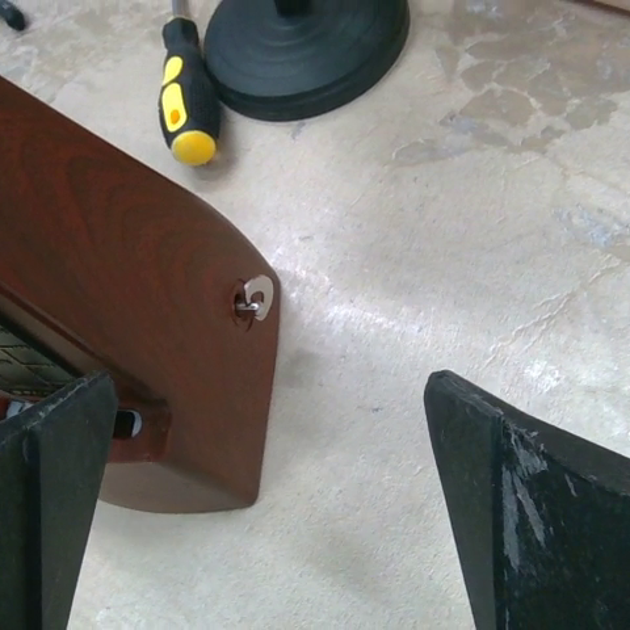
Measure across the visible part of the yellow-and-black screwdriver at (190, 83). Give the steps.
Actual size ~ 2.4 cm
Edge pixels: (163, 83), (211, 83)
Size in the image = 211 - 163 = 48 px
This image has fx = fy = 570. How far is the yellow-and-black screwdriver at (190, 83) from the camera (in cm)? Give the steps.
Distance = focal length * actual size / size in the image = 570 * 2.4 / 48 = 28.5 cm
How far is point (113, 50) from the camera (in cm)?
35.0
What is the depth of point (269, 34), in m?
0.287
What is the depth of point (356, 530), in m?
0.203
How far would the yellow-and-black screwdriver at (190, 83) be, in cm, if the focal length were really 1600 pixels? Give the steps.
Distance = focal length * actual size / size in the image = 1600 * 2.4 / 48 = 80.0 cm
